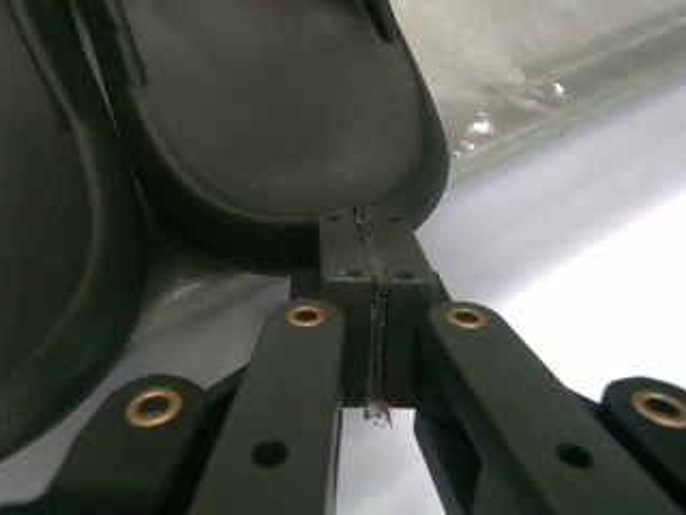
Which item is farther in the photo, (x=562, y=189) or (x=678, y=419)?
(x=562, y=189)

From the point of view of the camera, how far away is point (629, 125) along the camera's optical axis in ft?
0.600

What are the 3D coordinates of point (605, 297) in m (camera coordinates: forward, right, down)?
(0.145, 0.080, 0.012)

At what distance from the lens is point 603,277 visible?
0.148m

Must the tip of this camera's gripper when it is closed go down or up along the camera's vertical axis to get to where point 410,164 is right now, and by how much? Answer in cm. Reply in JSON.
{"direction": "up", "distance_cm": 2.6}

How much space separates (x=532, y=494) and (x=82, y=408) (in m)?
0.100

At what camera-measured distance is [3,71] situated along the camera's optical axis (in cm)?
12.3

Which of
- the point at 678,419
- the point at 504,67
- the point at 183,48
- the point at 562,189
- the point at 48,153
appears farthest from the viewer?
the point at 504,67

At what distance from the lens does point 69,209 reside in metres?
0.104

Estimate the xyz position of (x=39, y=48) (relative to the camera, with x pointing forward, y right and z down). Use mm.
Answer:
(114, -77, -53)

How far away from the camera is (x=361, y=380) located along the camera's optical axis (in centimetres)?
8.5

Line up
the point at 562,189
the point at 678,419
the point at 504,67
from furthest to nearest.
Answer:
1. the point at 504,67
2. the point at 562,189
3. the point at 678,419

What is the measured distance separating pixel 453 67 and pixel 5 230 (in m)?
0.163

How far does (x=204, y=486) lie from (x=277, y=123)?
3.82 inches

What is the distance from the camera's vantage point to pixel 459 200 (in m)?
0.158

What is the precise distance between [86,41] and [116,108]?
2.4cm

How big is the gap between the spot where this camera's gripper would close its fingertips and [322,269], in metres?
0.031

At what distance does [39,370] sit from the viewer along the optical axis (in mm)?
86

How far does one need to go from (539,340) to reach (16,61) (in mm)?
166

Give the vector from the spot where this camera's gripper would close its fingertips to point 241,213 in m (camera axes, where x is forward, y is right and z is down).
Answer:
(-0.004, -0.030, -0.012)

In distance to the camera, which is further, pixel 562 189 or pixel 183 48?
pixel 562 189

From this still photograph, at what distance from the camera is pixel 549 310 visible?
0.141 metres

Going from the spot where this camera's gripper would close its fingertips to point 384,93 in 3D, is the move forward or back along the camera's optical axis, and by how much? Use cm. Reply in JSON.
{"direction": "forward", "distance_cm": 2.2}

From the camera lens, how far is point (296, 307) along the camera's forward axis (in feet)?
0.253

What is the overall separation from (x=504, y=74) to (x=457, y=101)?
0.092 ft

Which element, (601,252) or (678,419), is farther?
(601,252)

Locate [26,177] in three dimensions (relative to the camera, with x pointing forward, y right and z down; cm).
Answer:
(10.8, -7.6, -1.9)
